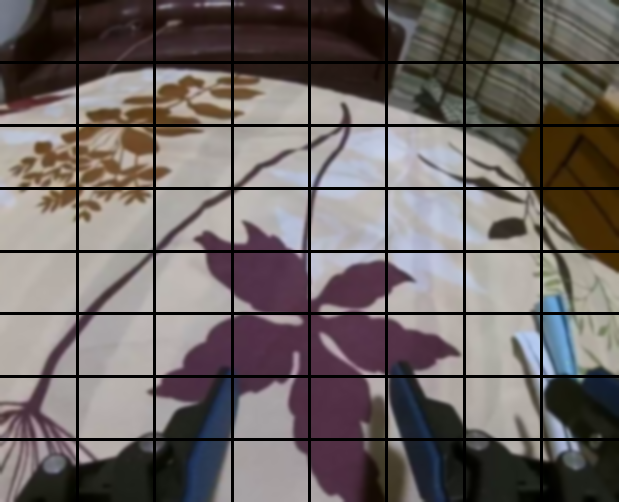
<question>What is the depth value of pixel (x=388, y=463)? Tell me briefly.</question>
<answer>It's roughly 11.0 centimeters from the lens.</answer>
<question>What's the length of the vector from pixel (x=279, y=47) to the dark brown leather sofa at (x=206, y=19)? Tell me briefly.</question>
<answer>Just about 49.3 centimeters.</answer>
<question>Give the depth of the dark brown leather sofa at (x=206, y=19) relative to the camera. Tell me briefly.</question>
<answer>146.0 centimeters, roughly.</answer>
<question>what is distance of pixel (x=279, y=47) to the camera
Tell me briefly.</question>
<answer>137.7 centimeters from the camera.</answer>
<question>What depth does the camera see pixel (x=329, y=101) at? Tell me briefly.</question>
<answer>Somewhere near 36.3 centimeters.</answer>
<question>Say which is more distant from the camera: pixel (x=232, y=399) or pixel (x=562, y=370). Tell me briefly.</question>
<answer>Pixel (x=562, y=370) is the more distant one.</answer>
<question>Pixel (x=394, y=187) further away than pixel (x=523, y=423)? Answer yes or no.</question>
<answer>yes</answer>
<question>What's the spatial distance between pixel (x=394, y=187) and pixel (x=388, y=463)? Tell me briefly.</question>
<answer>Roughly 17.9 centimeters.</answer>
